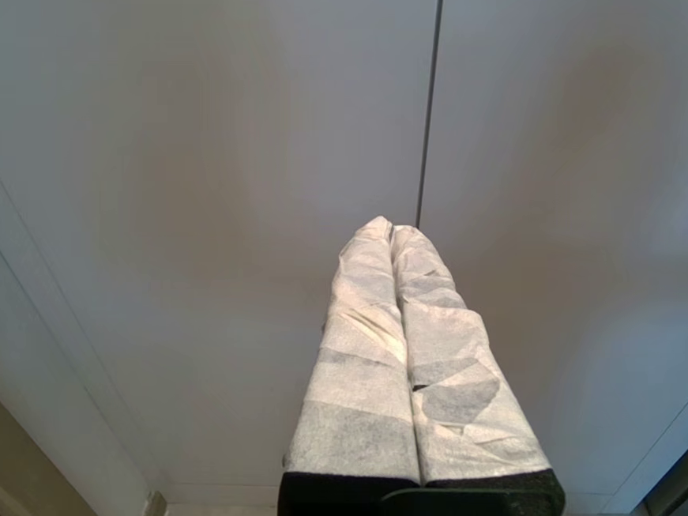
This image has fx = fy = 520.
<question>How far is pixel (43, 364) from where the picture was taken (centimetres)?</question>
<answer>84.2 cm</answer>
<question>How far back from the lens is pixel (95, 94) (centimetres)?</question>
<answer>56.1 cm</answer>
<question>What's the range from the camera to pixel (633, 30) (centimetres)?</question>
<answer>49.8 cm</answer>
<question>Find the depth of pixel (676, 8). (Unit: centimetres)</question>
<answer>48.4 cm</answer>
